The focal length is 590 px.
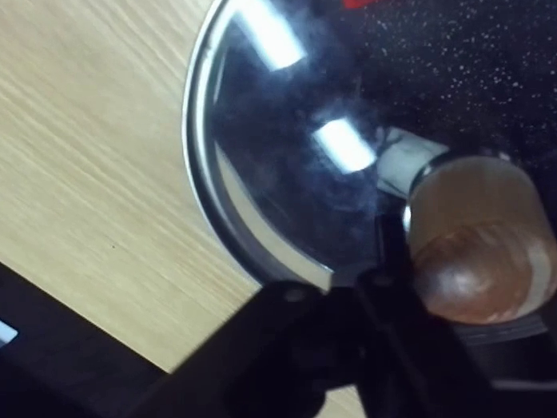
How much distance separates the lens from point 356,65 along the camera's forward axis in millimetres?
176

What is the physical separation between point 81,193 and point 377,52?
230 mm

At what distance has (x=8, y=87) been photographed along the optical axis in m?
0.310

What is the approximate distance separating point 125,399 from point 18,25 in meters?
1.822

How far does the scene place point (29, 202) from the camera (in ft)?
1.199

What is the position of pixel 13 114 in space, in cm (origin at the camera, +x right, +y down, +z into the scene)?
(-13.4, -4.9, 32.1)

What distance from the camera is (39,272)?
16.13 inches

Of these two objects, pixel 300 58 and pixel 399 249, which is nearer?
pixel 399 249

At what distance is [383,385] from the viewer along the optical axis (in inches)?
4.18

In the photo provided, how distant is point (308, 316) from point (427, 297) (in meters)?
0.042

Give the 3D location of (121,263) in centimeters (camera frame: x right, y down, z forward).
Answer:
(-9.7, 3.4, 38.9)

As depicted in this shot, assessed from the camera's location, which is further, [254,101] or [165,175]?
[165,175]

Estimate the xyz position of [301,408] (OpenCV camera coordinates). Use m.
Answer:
(0.005, 0.040, 0.121)

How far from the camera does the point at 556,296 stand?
139 mm

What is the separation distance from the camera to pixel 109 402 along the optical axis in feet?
6.482

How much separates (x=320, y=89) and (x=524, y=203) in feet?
0.237

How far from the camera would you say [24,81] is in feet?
1.002

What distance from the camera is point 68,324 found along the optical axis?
172.6 cm

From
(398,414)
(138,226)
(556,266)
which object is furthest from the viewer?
(138,226)

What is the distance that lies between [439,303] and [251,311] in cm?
5.2

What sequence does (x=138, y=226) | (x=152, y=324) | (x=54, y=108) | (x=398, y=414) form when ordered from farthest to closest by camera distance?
(x=152, y=324) → (x=138, y=226) → (x=54, y=108) → (x=398, y=414)

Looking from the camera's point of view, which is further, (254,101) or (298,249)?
(298,249)

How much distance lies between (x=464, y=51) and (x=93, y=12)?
0.573 ft
